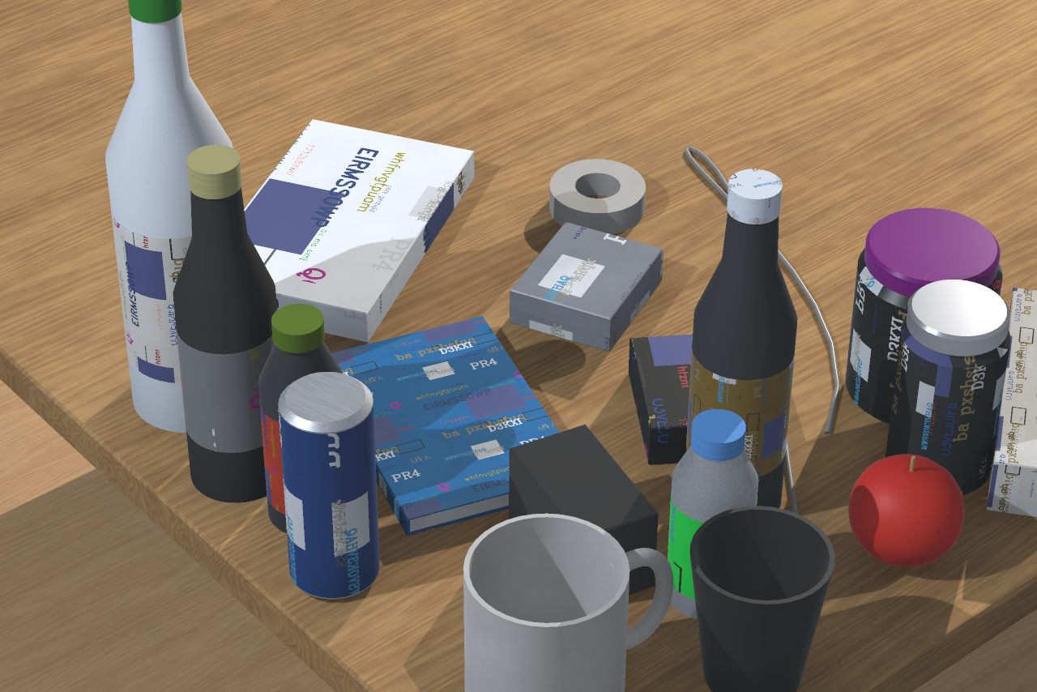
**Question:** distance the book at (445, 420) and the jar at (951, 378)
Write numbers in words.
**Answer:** thirty-two centimetres

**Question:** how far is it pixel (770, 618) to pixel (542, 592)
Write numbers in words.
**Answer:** fourteen centimetres

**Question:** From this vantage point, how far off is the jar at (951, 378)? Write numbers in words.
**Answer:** one hundred fifty centimetres

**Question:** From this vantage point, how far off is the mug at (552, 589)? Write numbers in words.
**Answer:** one hundred forty-three centimetres

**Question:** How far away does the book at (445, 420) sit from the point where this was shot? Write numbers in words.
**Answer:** one hundred sixty centimetres

